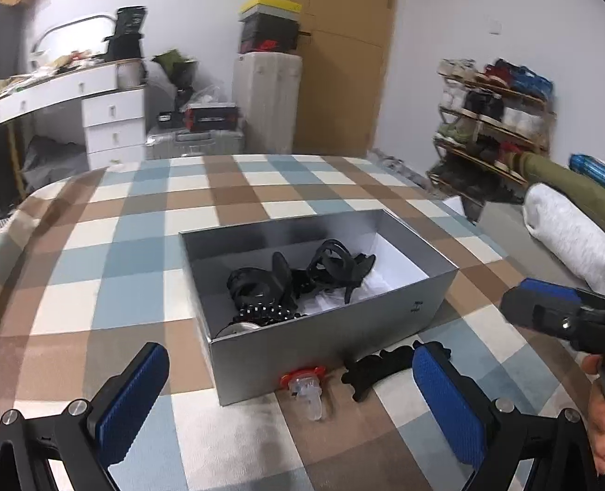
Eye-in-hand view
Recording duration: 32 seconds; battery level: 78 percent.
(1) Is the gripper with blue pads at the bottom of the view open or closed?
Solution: The gripper is open.
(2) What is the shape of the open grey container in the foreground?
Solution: Rectangular, with straight sides
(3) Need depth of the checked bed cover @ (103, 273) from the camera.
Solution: 22.5 cm
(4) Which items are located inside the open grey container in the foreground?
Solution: Several black hair accessories are inside the open grey container.
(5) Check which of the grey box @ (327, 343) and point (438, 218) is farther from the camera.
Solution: point (438, 218)
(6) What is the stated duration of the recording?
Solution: The stated duration of the recording is 32 seconds.
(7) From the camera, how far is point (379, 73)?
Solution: 202.6 cm
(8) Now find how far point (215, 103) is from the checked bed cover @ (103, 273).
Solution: 123.1 cm
